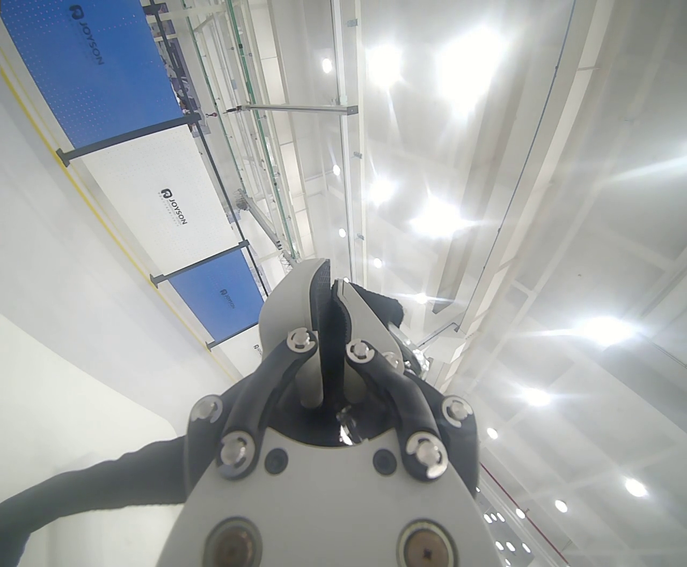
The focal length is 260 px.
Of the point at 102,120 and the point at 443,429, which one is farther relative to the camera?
the point at 102,120

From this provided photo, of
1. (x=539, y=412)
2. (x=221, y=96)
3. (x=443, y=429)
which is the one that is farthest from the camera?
(x=221, y=96)

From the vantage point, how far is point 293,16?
3.930m

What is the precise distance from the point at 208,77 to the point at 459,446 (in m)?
7.573

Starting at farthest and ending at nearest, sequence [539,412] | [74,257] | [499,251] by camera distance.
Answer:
[539,412] → [499,251] → [74,257]

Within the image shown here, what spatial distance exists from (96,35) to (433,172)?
4.018m

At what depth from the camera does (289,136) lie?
234.87 inches

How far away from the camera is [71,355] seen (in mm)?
1428

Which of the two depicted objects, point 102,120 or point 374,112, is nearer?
point 102,120

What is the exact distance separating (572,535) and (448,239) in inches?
277.39

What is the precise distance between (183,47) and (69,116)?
445.8 centimetres

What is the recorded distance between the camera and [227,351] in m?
4.052

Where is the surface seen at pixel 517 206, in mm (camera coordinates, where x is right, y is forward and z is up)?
(2357, 3213, 980)

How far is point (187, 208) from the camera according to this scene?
2836 mm

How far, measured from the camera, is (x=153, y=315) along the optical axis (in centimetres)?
276.3

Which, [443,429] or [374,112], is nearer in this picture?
[443,429]

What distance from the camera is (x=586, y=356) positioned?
3503 millimetres

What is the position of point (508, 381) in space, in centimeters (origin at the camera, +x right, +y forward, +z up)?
(340.6, 488.4, -192.7)

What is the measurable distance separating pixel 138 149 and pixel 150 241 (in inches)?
38.67

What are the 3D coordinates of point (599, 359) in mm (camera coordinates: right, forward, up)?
(3744, 3353, -1077)

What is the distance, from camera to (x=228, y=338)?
12.982ft

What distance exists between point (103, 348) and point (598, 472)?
23.434 feet

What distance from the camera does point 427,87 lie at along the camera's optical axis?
3317 mm
